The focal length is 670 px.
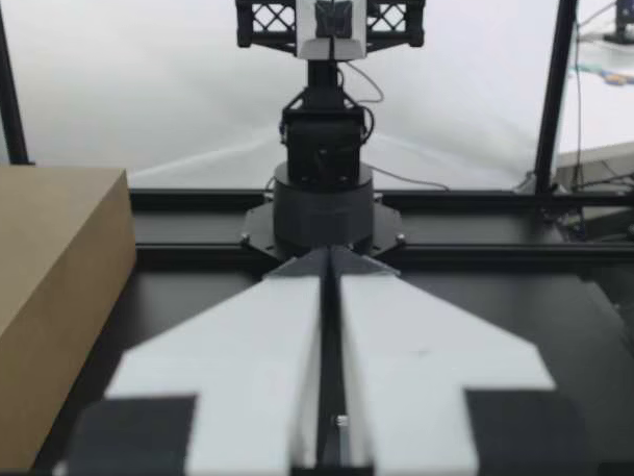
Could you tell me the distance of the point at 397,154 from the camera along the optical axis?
96.7 cm

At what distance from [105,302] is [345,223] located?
0.27 meters

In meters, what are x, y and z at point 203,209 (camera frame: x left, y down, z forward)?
(0.156, -0.039, 0.920)

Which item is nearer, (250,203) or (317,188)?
(317,188)

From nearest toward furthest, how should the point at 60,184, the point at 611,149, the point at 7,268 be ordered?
1. the point at 7,268
2. the point at 60,184
3. the point at 611,149

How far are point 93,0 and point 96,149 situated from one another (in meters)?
0.21

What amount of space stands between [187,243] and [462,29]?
44.6cm

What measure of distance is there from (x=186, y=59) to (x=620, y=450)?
2.345ft

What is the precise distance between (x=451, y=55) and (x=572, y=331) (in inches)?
16.10

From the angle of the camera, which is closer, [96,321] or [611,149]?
[96,321]

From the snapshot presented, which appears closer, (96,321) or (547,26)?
(96,321)

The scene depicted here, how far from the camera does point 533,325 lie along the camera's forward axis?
2.199 ft

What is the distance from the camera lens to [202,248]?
792mm

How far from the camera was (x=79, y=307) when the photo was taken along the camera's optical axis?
617 mm

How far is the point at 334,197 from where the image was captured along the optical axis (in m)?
0.73

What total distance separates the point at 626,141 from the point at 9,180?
3.100 ft

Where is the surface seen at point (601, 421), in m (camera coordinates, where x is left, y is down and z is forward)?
(-0.238, 0.154, 0.550)

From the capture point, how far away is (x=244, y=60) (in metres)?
0.93

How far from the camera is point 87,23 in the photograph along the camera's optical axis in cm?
87.8

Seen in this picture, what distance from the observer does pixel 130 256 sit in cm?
77.7

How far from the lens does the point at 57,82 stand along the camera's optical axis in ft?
2.98

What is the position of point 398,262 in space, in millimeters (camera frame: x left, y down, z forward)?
(-96, 29, 781)

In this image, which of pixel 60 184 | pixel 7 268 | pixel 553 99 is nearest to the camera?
pixel 7 268
